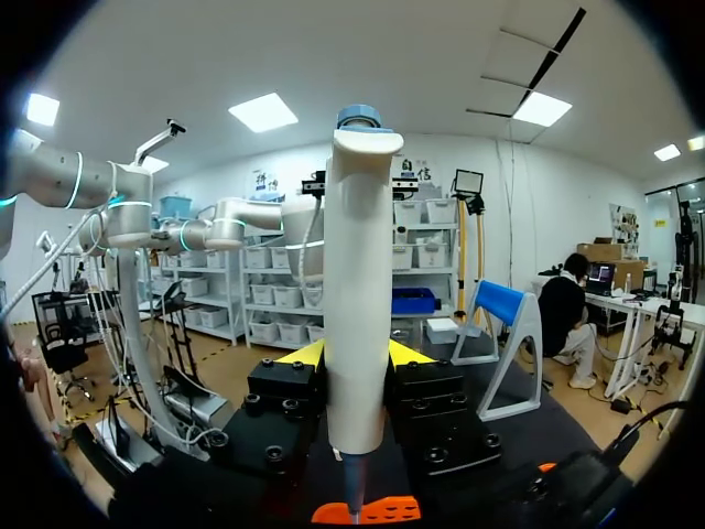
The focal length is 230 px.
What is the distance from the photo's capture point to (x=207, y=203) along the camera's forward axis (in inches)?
124.58

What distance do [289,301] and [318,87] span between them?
7.121ft

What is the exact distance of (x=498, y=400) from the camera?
0.393 m

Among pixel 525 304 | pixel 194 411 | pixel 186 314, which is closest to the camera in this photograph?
pixel 525 304

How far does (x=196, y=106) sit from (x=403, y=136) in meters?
2.502

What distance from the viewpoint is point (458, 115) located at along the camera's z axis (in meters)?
2.085

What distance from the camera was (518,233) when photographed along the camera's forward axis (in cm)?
242.3

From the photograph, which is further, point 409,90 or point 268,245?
point 268,245

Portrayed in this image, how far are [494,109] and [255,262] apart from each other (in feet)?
10.406

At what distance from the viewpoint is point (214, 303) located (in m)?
2.583

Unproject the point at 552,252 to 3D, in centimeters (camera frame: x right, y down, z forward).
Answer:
(264.1, -6.0, 232.3)

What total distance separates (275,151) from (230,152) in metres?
0.737

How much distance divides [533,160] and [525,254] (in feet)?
4.434

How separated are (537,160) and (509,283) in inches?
71.46

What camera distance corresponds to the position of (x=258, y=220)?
2.541ft

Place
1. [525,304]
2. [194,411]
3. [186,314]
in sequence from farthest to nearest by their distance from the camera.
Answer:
[186,314] → [194,411] → [525,304]

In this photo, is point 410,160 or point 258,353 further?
point 410,160

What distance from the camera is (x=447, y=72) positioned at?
4.637 ft

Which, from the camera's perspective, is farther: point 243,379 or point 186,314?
point 186,314

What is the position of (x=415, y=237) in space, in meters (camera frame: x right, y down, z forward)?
(0.583, -0.198, 2.261)

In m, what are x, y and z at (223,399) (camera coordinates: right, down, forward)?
(-0.734, 0.778, 0.939)

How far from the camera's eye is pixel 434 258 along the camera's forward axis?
2.097 meters

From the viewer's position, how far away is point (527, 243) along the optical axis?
2.400 meters
